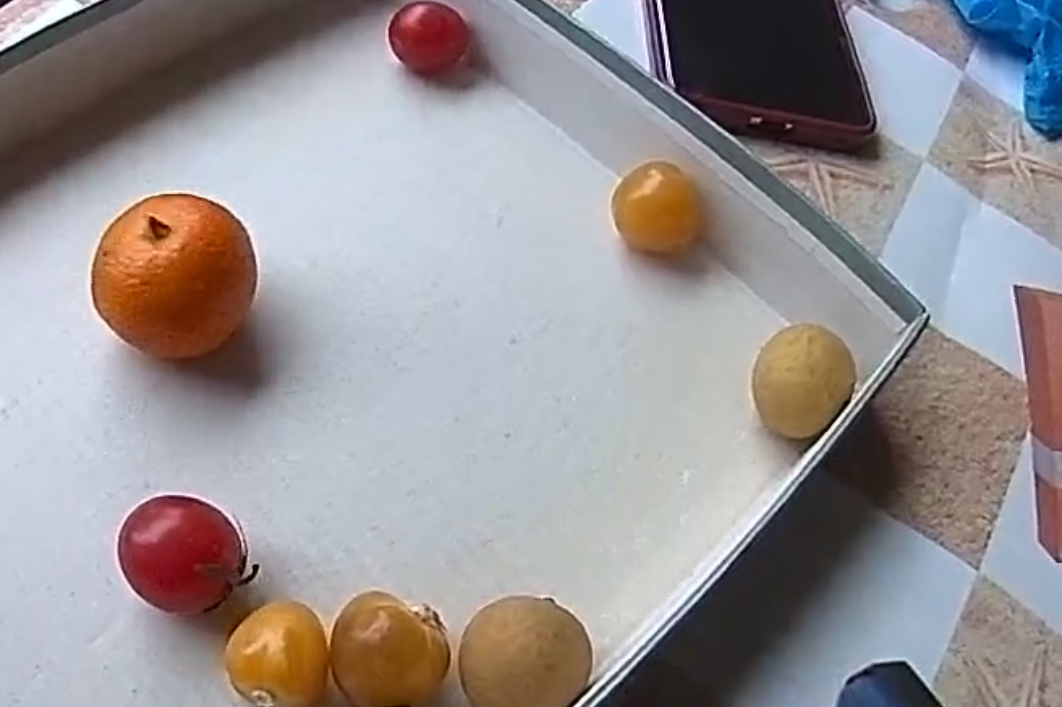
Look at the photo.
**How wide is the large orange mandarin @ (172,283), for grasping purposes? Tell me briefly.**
That'd be about 0.036 m.

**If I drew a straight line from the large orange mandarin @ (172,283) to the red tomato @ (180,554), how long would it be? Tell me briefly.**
~0.058 m

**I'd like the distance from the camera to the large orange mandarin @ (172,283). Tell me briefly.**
Around 0.206 m.

